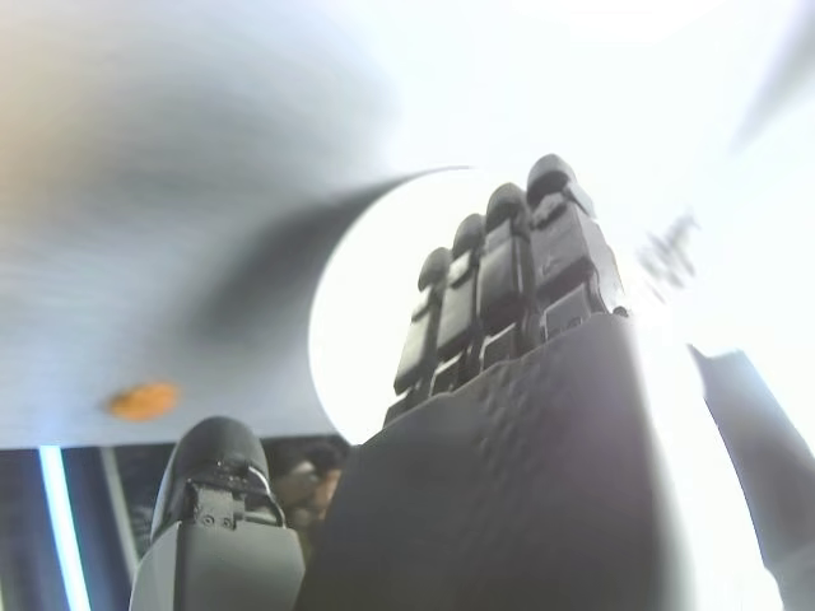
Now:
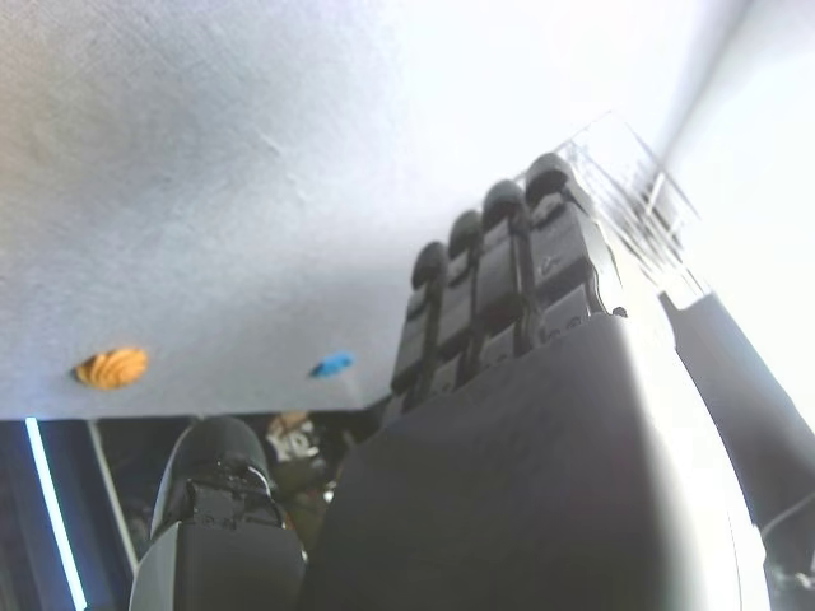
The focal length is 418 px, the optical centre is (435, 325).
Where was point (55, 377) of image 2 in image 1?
[82, 408]
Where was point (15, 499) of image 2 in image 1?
[27, 519]
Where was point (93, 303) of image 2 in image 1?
[128, 341]
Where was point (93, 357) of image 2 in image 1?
[121, 389]
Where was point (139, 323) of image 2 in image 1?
[170, 358]
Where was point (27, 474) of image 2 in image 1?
[39, 493]
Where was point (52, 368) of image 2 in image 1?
[81, 400]
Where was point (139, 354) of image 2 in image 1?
[166, 386]
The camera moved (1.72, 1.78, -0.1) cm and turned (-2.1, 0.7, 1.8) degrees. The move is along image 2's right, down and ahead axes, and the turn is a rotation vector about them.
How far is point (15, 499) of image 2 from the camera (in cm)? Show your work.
Match in image 1: (27, 519)
Lens distortion: too large to triangulate
Depth by eye ~ 43.2 cm
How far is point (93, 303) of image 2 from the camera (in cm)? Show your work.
Match in image 1: (128, 341)
Lens distortion: small
Corrected for the turn = (128, 341) rotated by (2.1, -0.7, -1.8) degrees = (121, 336)
Disparity in y = 336 - 303 = 33 px
Pixels from centre = 336 - 325 = 11 px
Depth = (focal length * move down - pixels from centre * move ahead) / disparity = (418 * 1.78 - 11 * (-0.1)) / 33 = (744.04 - (-1.1)) / 33 = 745.14 / 33 = 22.6 cm
